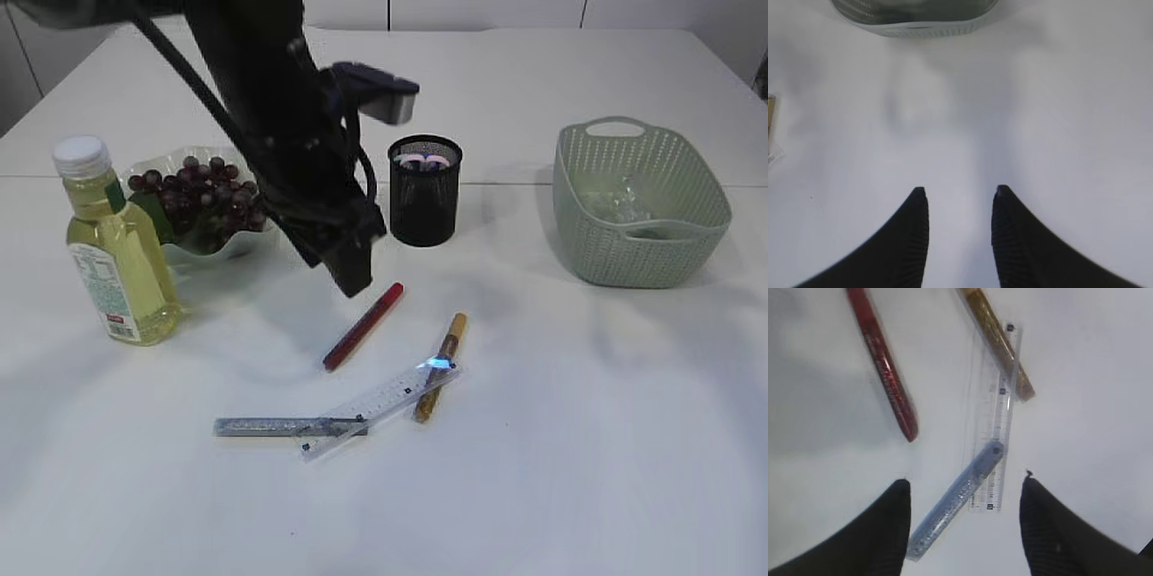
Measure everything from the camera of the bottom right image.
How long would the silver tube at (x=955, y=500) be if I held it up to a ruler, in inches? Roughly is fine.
Along its longest axis, the silver tube at (x=955, y=500) measures 5 in.

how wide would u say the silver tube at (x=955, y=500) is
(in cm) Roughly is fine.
For the silver tube at (x=955, y=500), the width is 2 cm.

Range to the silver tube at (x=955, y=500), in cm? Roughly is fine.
From the lens, the silver tube at (x=955, y=500) is about 26 cm away.

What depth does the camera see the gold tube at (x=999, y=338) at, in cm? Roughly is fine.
Seen from the camera, the gold tube at (x=999, y=338) lies at a depth of 24 cm.

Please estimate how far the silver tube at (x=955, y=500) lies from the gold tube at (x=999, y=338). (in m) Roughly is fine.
The actual distance between the silver tube at (x=955, y=500) and the gold tube at (x=999, y=338) is close to 0.14 m.

